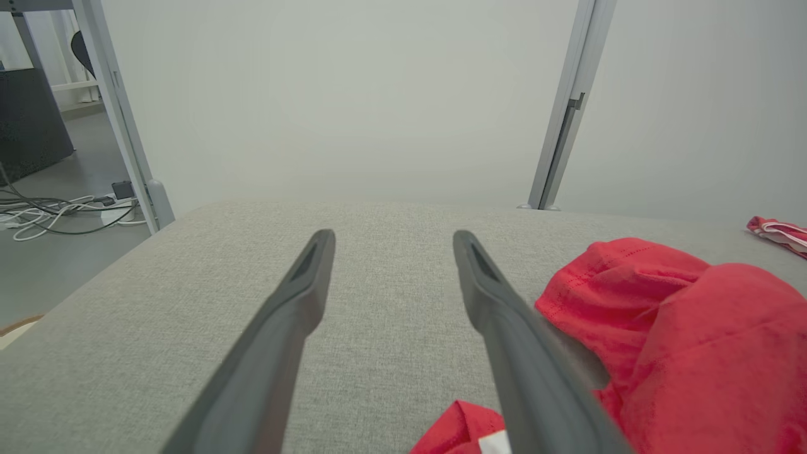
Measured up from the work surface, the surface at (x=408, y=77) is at 13.2 centimetres.
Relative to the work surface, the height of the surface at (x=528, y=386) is 14.3 centimetres.
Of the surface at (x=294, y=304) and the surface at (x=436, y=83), the surface at (x=436, y=83) is lower.
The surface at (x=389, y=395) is 0.0 centimetres above the work surface.
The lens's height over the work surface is 19.9 centimetres.
